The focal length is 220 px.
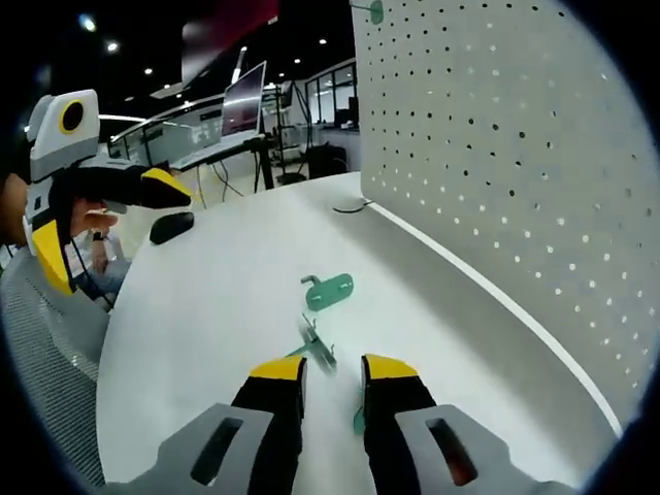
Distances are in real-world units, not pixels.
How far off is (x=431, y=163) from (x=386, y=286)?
0.459 feet

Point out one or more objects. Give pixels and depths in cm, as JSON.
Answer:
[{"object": "white table", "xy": [206, 308], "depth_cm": 18.4}, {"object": "green hooks", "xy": [330, 292], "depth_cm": 18.0}]

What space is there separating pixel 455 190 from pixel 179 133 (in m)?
6.28

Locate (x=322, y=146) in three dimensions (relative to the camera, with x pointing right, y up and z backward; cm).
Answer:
(-12.9, 124.9, -229.2)

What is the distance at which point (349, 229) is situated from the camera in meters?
0.29

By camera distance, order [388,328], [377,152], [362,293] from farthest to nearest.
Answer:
[377,152] > [362,293] > [388,328]

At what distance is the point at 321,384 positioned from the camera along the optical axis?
12.8cm

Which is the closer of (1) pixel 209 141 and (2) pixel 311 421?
(2) pixel 311 421

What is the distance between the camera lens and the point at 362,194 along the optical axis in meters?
0.36

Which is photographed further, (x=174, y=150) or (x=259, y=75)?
(x=174, y=150)

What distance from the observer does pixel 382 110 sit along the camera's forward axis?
23.6 centimetres

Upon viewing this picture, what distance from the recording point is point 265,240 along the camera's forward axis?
0.28m

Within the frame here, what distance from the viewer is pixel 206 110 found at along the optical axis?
12.943ft

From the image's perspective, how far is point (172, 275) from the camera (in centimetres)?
22.7

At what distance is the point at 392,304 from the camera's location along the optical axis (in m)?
0.18

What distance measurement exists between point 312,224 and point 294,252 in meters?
0.07

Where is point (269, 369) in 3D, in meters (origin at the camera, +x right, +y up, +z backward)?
(-0.028, -0.051, -0.084)

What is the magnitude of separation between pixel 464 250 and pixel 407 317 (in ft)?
0.33
